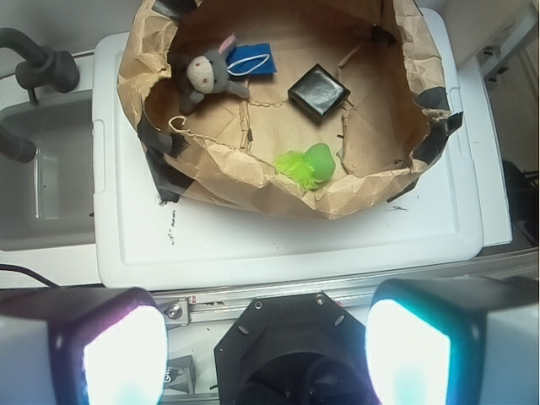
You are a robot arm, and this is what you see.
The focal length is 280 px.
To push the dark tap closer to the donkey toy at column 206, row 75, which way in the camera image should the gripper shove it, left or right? right
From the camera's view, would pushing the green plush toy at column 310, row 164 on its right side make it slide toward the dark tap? yes
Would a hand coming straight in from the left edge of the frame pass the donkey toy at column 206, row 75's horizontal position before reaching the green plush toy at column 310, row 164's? yes
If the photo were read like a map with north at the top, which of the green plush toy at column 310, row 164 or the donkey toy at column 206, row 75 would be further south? the green plush toy
